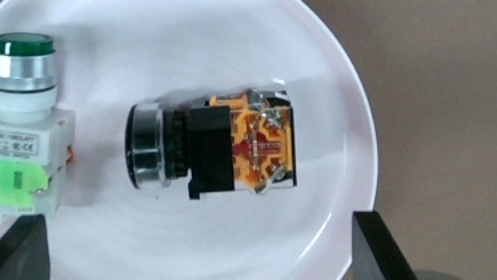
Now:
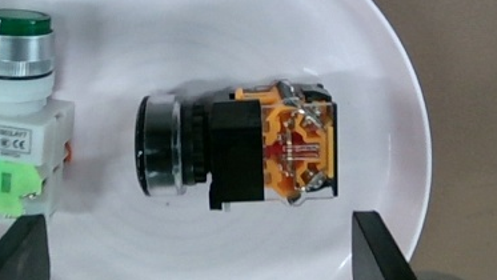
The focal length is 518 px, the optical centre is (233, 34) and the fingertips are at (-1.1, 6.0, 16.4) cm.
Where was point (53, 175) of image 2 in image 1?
[58, 173]
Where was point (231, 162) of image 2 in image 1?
[205, 158]
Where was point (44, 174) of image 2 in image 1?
[50, 172]
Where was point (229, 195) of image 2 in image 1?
[205, 186]
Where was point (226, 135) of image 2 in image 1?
[200, 136]
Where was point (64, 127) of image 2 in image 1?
[66, 132]
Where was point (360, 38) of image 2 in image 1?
[316, 51]
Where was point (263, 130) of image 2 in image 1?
[231, 131]
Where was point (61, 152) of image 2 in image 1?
[64, 154]
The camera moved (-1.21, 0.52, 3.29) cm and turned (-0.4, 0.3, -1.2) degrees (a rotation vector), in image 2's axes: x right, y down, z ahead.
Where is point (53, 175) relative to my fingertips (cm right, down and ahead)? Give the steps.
In image 1: (58, 173)
Lens distortion: small
Corrected for the turn = (58, 173) rotated by (0.4, -0.3, 1.2) degrees = (52, 166)
Shift in y = 166 − 175 = -9 px, too small to triangulate
Depth ≈ 18.8 cm
Right of the camera = (x − centre x) × depth / focal length = (53 − 233) × 18.8 / 518 = -6.5 cm
Down from the camera = (y − centre y) × depth / focal length = (175 − 34) × 18.8 / 518 = 5.1 cm
From the fingertips = (right, down, depth) − fingertips = (-6.5, 5.1, 18.8) − (-1.1, 6.0, 16.4) = (-5.4, -0.9, 2.4) cm
Between the fingers? no
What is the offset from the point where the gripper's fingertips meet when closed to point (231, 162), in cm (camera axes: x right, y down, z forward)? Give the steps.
In image 1: (205, 158)
Lens distortion: small
Corrected for the turn = (205, 158) rotated by (0.4, -0.3, 1.2) degrees = (200, 154)
Shift in x = 200 − 231 = -31 px
Pixels from centre = 200 − 233 = -33 px
Depth = (focal length × move right − pixels from centre × move ahead) / shift = (518 × (-1.21) − (-33) × 3.29) / (-31) = (-626.78 − (-108.57)) / (-31) = -518.21 / (-31) = 16.7 cm
Right of the camera = (x − centre x) × depth / focal length = (231 − 233) × 16.7 / 518 = -0.1 cm
Down from the camera = (y − centre y) × depth / focal length = (162 − 34) × 16.7 / 518 = 4.1 cm
From the fingertips = (right, down, depth) − fingertips = (-0.1, 4.1, 16.7) − (-1.1, 6.0, 16.4) = (1.0, -1.9, 0.3) cm
Between the fingers? maybe
